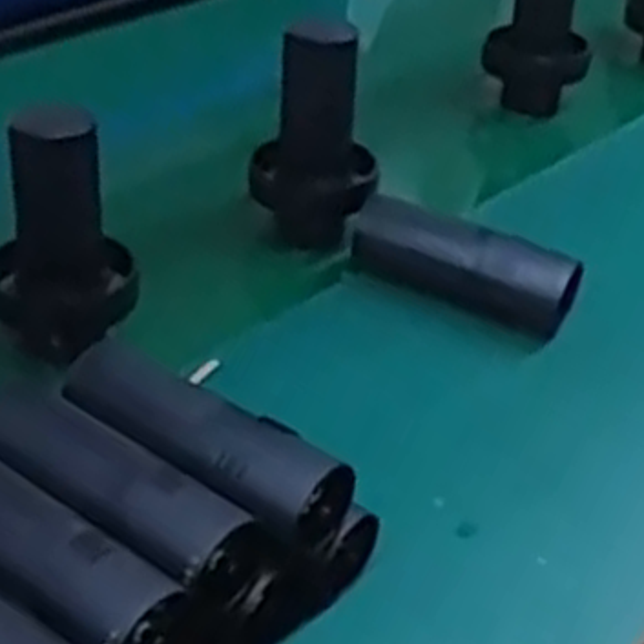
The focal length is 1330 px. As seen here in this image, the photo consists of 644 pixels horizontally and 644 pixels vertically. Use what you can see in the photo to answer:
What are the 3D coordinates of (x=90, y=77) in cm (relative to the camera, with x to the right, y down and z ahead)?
(-19.7, -20.7, 114.8)

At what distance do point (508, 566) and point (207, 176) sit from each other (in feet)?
1.68

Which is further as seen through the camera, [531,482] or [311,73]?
[311,73]

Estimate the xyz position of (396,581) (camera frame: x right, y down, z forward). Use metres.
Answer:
(0.042, 0.147, 0.741)

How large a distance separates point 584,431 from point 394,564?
0.642 feet

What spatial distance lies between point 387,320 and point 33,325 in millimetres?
246

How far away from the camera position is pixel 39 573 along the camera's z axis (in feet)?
1.93

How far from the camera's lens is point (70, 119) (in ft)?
2.76

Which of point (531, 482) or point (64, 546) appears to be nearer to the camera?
point (64, 546)

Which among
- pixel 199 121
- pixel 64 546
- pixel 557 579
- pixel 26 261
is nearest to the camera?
pixel 64 546

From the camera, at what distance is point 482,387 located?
35.35 inches

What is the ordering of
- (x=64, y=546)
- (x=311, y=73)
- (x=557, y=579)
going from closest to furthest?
(x=64, y=546) → (x=557, y=579) → (x=311, y=73)

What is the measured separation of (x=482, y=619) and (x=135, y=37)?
2.401ft

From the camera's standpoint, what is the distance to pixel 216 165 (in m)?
1.18

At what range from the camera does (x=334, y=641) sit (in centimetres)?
70.1

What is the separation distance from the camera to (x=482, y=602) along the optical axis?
0.74 meters

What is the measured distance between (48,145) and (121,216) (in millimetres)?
177

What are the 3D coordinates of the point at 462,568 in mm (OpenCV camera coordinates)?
(81, 142, 756)

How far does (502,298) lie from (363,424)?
16.4 centimetres

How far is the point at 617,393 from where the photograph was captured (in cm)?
91.1

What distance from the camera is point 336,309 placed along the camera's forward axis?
3.123ft

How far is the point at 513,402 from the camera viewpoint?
89.2cm

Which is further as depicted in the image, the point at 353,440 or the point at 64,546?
the point at 353,440
